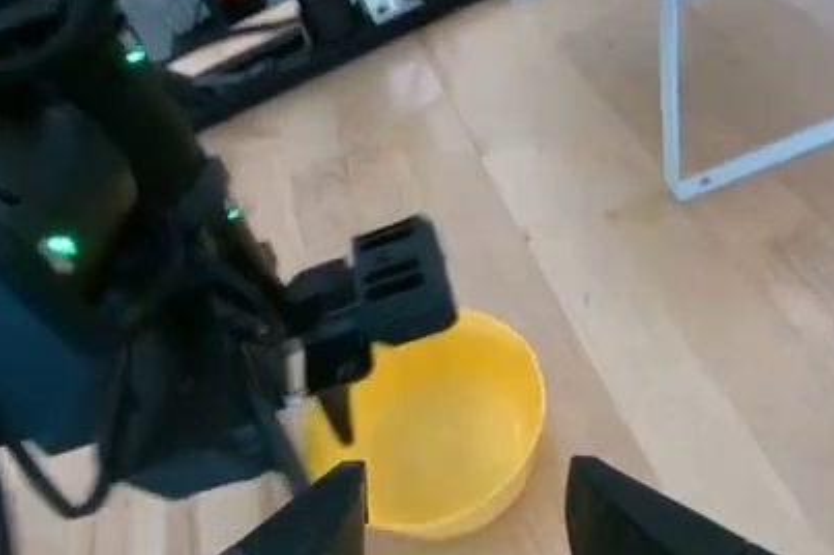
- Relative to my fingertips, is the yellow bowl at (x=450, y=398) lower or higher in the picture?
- The yellow bowl at (x=450, y=398) is higher in the picture.
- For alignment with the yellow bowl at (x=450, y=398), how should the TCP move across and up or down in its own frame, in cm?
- It's 1.8 cm right and 8.7 cm down.
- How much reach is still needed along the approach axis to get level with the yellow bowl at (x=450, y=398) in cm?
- 24.1 cm in the pointing direction.
